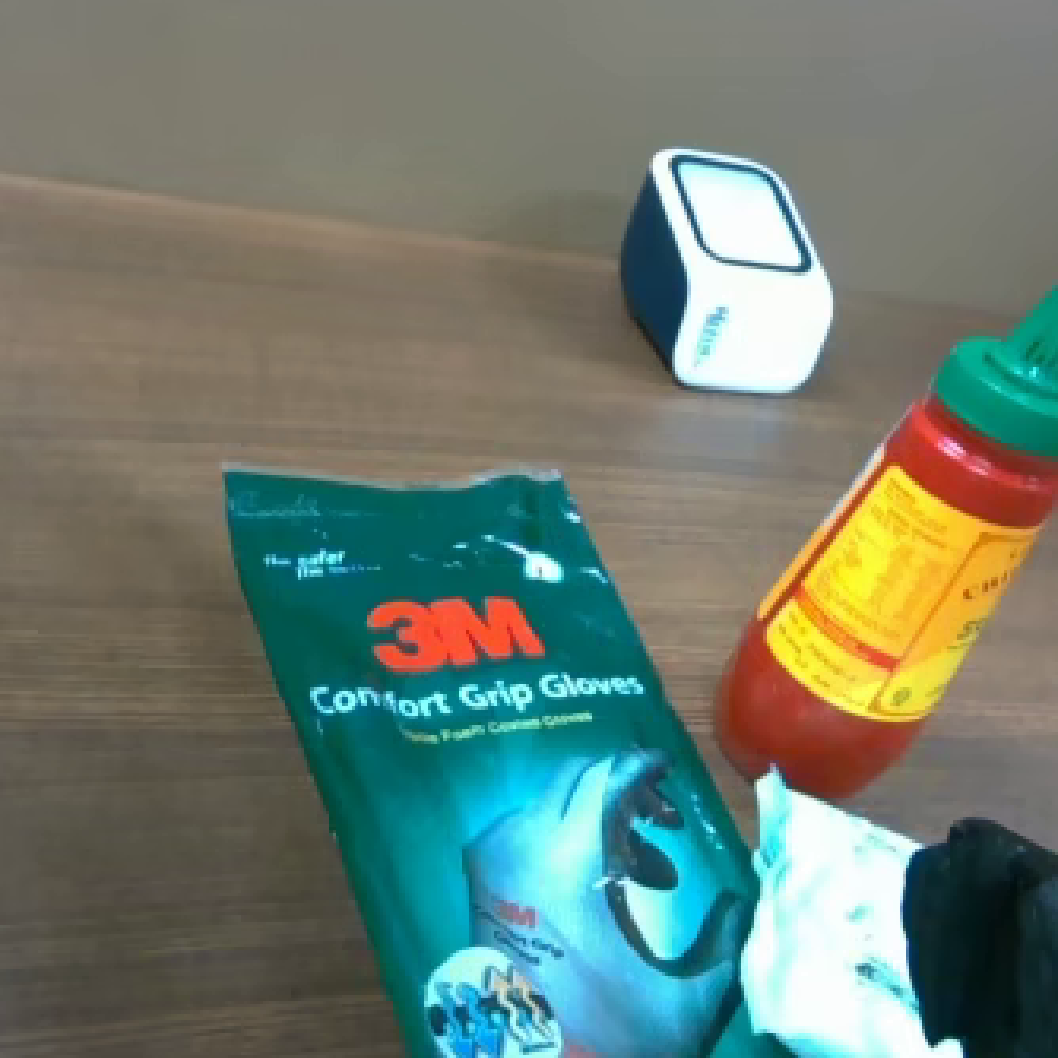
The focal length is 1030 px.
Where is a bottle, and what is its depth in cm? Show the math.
Pixel: (875, 606)
Edge pixels: (861, 479), (1011, 573)
Size in the image = √((1011 - 861)² + (573 - 479)²) = 177 px
Real size ≈ 4.7 cm
Distance from the camera = focal length · real size / size in the image = 1030 · 4.7 / 177 = 27.4 cm
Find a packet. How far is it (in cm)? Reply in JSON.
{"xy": [530, 825], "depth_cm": 28.2}
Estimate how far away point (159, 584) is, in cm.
34.9
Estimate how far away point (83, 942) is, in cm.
25.0
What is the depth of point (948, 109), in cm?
64.5
